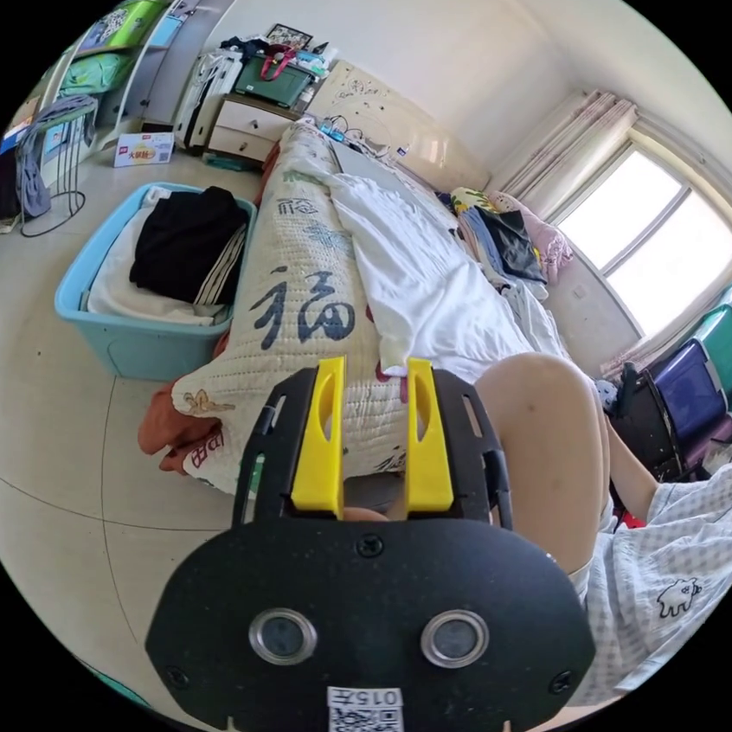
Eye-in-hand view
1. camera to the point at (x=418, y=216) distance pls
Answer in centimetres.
About 65.1 cm.
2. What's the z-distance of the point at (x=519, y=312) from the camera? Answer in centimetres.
Depth: 62.5 cm.
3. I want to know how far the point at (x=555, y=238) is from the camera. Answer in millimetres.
Depth: 1179 mm.
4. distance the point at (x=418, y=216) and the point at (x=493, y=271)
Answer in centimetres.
Around 30.8 cm, point to point.
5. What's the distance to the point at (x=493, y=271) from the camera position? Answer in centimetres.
Approximately 70.3 cm.
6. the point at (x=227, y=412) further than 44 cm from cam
no
